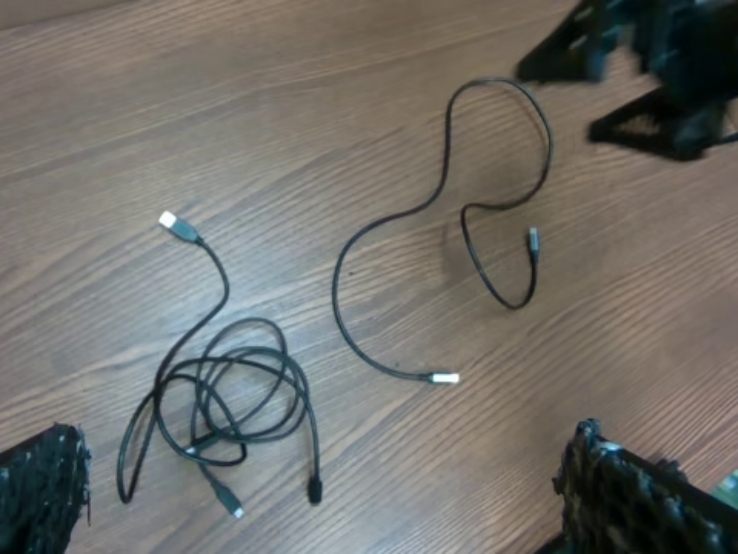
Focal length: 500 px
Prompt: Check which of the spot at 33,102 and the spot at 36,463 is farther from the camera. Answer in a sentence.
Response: That would be the spot at 33,102.

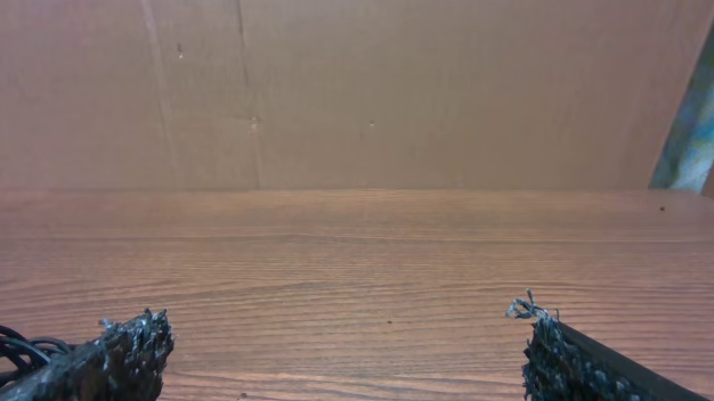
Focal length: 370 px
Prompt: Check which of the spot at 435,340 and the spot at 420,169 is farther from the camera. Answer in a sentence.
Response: That would be the spot at 420,169.

